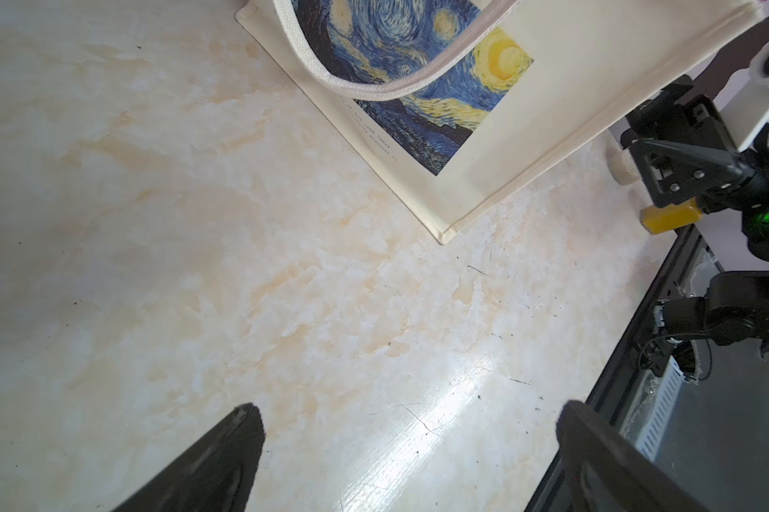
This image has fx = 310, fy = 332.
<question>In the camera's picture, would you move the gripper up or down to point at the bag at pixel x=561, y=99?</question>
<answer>Up</answer>
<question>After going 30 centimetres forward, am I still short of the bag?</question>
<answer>No</answer>
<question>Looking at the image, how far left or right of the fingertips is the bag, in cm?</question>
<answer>Right: 11.5 centimetres</answer>
